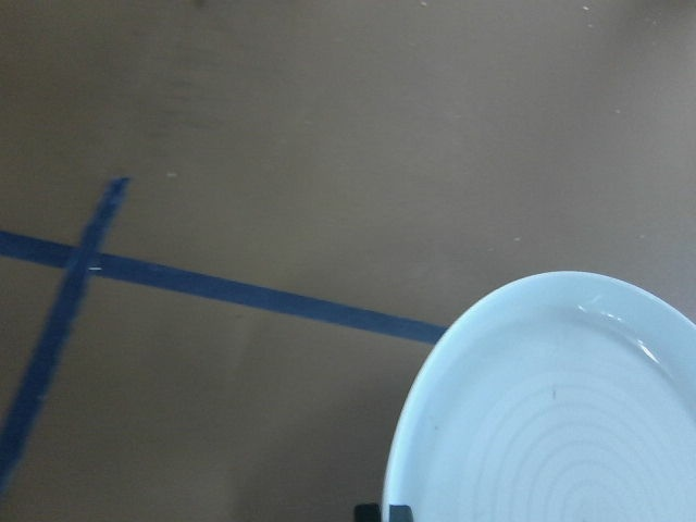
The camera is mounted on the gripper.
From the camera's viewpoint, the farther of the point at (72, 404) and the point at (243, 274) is the point at (243, 274).
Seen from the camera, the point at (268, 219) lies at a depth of 0.234 m.
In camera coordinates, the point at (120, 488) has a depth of 0.174 m.
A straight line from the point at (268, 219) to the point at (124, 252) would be 0.063 m long.
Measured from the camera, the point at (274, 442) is 0.197 m away.
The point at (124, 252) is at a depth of 0.207 m.
